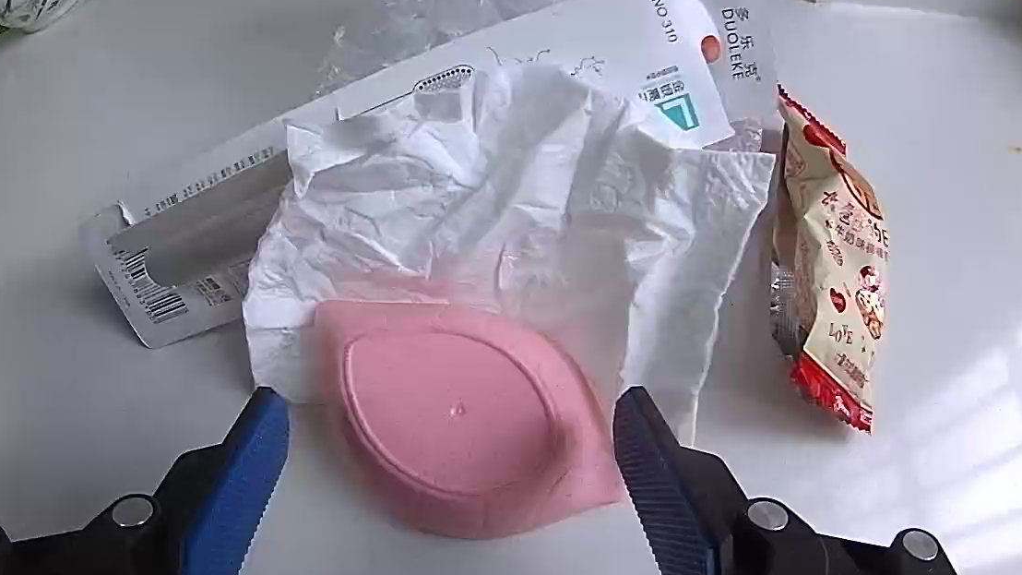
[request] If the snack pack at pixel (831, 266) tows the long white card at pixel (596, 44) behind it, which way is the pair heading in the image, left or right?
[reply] right
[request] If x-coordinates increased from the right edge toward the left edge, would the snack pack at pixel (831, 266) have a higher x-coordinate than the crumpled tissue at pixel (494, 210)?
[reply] no
